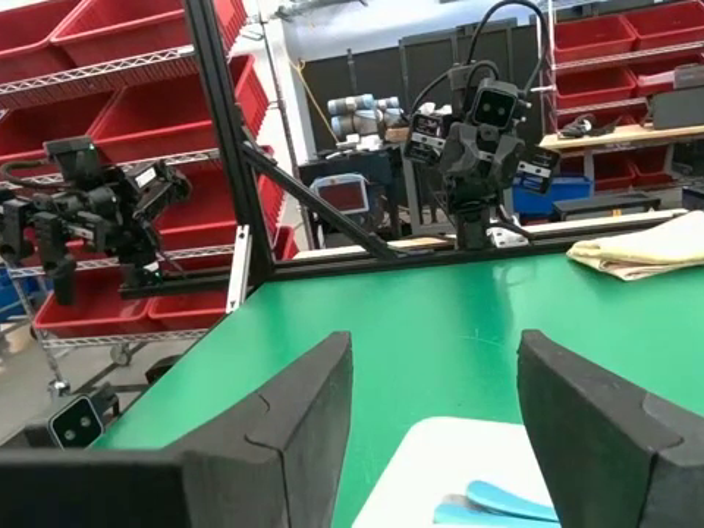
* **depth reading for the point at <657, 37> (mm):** 3098
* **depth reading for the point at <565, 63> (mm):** 3267
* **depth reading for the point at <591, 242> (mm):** 623
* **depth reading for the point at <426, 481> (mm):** 296
